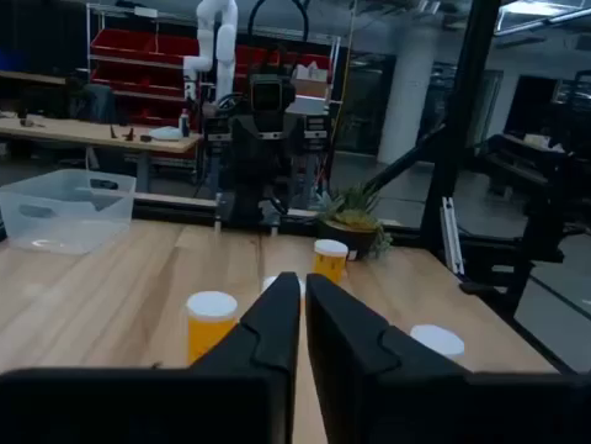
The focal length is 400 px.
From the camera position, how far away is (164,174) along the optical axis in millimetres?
3439

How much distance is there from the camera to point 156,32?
3410mm

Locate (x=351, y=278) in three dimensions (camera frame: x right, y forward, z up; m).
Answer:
(0.085, 0.619, -0.086)

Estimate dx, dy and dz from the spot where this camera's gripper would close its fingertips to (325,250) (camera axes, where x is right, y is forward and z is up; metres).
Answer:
(0.036, 0.429, -0.019)

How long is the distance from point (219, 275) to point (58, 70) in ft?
12.765

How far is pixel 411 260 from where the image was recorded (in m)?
0.731

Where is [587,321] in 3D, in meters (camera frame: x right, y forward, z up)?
(1.648, 2.334, -0.560)

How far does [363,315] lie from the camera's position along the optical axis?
0.079 m

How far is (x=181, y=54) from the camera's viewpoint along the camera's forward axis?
341.8 centimetres

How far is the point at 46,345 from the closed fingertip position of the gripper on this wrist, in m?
0.362

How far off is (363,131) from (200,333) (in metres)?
4.572

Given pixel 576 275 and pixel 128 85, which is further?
pixel 128 85

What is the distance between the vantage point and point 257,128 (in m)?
0.583

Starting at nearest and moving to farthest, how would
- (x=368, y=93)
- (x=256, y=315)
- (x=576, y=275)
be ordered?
(x=256, y=315) < (x=576, y=275) < (x=368, y=93)

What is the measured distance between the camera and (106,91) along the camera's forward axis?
104.53 inches

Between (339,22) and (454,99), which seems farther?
(339,22)

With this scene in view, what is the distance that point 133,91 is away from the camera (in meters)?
3.367

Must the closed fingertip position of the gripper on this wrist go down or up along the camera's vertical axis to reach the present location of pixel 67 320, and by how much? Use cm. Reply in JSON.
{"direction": "down", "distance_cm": 8.4}

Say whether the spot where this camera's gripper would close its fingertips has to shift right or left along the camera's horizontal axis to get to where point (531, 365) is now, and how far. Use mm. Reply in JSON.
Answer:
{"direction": "right", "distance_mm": 260}

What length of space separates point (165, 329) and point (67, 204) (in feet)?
0.854

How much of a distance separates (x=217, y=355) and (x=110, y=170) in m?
2.715

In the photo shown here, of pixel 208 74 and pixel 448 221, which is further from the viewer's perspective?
pixel 208 74

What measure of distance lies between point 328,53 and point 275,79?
3.520 metres

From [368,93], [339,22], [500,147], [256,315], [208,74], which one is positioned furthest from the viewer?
[368,93]

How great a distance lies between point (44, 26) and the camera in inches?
134.94

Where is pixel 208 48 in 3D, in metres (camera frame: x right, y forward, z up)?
(-0.492, 2.224, 0.977)

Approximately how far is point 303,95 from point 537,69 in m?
3.317
